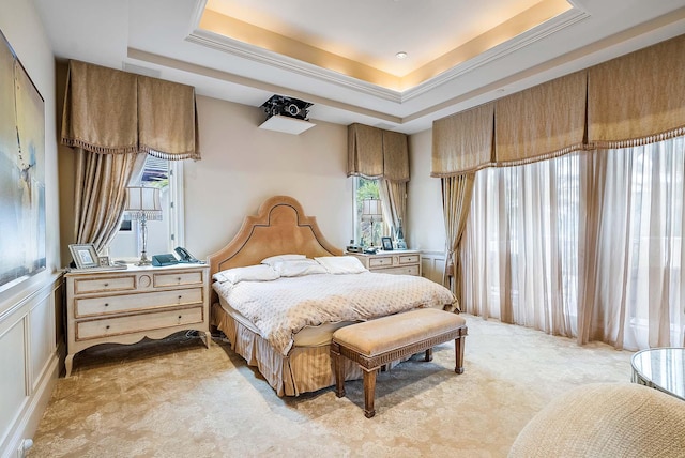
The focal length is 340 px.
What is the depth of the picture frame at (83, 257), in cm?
299.4
